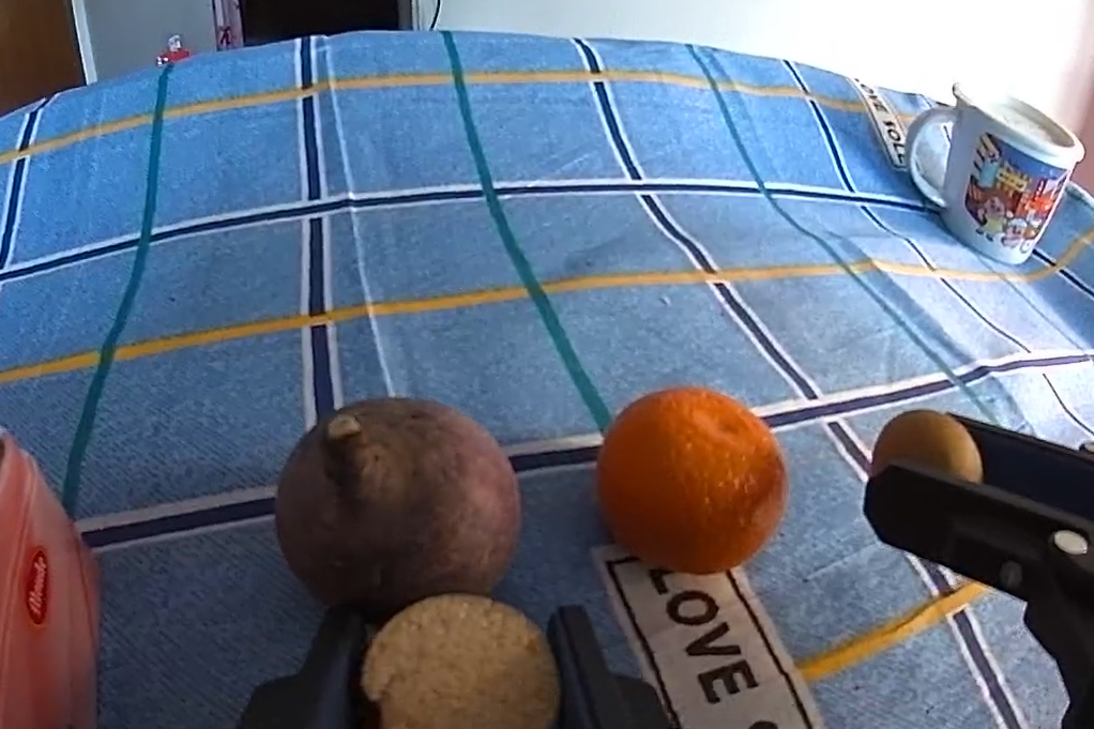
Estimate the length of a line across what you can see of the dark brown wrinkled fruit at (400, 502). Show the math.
Physical size ≈ 4.8 cm
Edge pixels: (278, 532), (514, 476)
Size in the image = √((514 − 278)² + (532 − 476)²) = 243 px
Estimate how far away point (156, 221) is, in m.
0.259
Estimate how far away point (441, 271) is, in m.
0.242
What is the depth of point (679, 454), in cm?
13.5
